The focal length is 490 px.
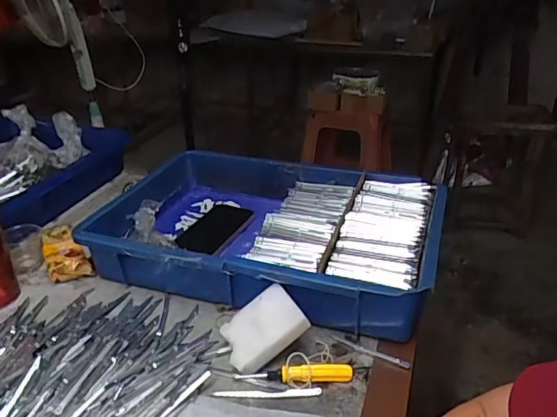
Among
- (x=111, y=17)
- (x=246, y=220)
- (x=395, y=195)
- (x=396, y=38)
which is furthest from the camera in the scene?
(x=111, y=17)

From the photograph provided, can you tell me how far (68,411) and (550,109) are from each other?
1.734 m

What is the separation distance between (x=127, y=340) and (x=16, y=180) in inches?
13.80

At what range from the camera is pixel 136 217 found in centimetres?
57.7

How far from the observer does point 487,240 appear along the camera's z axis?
1.672 meters

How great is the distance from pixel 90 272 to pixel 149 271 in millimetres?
100

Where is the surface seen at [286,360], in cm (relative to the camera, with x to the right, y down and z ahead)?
(0.8, 15.1, 48.4)

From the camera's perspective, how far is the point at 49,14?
1599 millimetres

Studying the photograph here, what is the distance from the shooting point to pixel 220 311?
0.568 meters

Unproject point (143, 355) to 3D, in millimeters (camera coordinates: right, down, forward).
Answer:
(-135, 148, 489)

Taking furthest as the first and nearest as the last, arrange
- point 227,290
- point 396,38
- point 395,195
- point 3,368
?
point 396,38 > point 395,195 > point 227,290 > point 3,368

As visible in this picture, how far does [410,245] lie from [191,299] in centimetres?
26.7

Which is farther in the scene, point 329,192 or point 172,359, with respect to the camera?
point 329,192

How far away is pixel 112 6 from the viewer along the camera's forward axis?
182.1 cm

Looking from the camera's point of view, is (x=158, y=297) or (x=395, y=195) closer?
(x=158, y=297)

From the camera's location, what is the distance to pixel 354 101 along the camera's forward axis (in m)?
1.597

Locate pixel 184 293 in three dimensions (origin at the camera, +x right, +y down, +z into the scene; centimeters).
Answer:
(-11.5, 10.4, 59.6)

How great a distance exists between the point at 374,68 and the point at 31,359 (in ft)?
4.298

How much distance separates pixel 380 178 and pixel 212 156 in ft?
0.864

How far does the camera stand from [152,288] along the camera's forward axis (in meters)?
0.604

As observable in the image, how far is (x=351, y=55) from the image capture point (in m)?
1.569

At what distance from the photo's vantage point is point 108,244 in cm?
57.0

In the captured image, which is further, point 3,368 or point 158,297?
point 158,297
